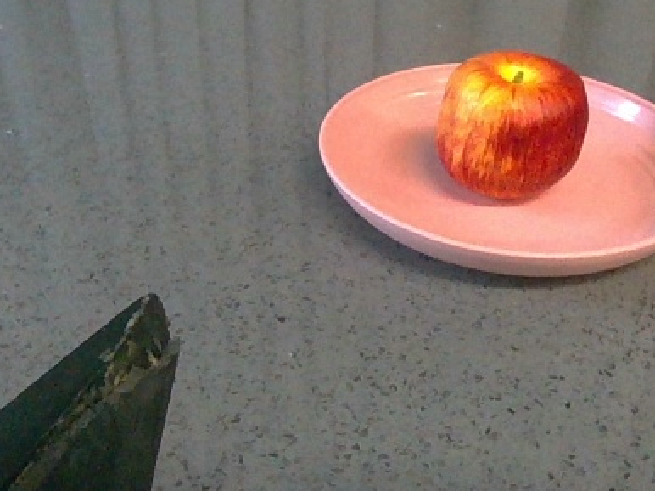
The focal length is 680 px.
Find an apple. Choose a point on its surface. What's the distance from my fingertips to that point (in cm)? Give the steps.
Where the fingertips would meet: pixel (439, 303), depth ≈ 10.2 cm
Apple: pixel (513, 107), depth ≈ 29.4 cm
Forward = object depth - fingertip depth = 29.4 - 10.2 = 19.2 cm
Right of the fingertips ≈ 4.9 cm
Down from the fingertips ≈ -4.4 cm
Straight-line distance = √(forward² + right² + down²) = √(19.2² + 4.9² + (-4.4)²) = 20.3 cm
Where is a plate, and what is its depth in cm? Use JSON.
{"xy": [638, 186], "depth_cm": 34.4}
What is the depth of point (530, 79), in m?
0.307
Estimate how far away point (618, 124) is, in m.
0.385
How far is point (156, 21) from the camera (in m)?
0.596
